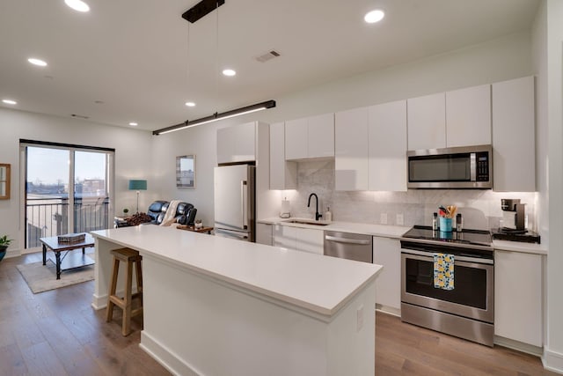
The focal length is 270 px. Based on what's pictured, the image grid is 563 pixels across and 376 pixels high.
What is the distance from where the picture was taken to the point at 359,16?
8.05ft

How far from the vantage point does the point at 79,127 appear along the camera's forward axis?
6.25m

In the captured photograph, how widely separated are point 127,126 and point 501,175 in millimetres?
7565

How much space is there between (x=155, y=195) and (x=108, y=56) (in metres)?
4.90

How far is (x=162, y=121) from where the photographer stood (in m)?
6.50

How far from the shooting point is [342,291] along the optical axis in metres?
1.30

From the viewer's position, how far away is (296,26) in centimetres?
262

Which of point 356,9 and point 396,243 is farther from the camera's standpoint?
point 396,243

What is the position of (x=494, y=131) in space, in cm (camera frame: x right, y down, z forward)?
(198, -52, 253)

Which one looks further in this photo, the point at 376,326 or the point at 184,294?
the point at 376,326

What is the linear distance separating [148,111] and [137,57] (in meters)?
2.54

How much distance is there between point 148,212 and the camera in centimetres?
693

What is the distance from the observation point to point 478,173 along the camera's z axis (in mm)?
2590

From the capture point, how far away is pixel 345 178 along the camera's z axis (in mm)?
3459

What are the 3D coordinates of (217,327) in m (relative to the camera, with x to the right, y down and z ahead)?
(-0.41, 0.90, 1.77)

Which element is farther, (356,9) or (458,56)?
(458,56)

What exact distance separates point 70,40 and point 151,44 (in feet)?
2.66

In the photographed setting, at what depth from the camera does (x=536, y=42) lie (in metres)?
2.46

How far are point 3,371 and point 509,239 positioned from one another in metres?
4.28

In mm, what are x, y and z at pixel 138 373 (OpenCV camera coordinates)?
(-1087, 1411, 2070)

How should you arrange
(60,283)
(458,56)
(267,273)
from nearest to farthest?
(267,273) < (458,56) < (60,283)

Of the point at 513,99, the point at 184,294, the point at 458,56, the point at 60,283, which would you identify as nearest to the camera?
the point at 184,294

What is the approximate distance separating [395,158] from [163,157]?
613cm
